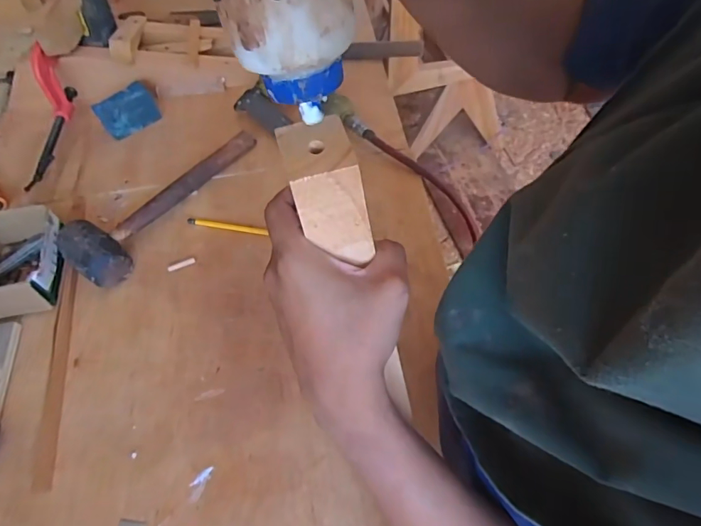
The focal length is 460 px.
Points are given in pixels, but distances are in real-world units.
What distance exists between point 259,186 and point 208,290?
180 millimetres

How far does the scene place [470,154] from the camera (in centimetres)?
175.5

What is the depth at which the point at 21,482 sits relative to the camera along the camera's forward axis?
19.85 inches

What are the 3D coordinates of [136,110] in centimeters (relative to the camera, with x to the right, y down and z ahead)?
(-36.4, -26.0, 78.3)

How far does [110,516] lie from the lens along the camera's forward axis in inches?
19.09

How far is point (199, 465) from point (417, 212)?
438 millimetres

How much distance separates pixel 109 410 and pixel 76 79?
589 millimetres

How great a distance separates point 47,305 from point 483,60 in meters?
0.61

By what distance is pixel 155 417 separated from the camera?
1.787 ft

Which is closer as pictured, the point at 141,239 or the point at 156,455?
the point at 156,455

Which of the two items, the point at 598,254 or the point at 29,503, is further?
the point at 29,503

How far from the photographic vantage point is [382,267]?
0.29 meters

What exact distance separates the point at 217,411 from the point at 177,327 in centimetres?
12.9

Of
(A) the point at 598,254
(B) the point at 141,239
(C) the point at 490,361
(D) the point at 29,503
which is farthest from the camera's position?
(B) the point at 141,239

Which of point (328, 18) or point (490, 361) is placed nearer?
point (328, 18)

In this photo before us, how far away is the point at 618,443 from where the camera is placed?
0.19 meters

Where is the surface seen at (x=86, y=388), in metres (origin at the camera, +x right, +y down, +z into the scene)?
(-0.323, 0.154, 0.562)

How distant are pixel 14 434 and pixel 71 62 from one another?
23.34 inches

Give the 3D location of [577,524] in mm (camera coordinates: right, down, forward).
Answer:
(102, 117, 206)

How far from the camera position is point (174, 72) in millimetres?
816

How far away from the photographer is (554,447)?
218mm

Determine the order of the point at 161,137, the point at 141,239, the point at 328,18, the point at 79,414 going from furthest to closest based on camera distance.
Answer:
the point at 161,137, the point at 141,239, the point at 79,414, the point at 328,18

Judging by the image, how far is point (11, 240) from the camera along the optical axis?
0.67 m
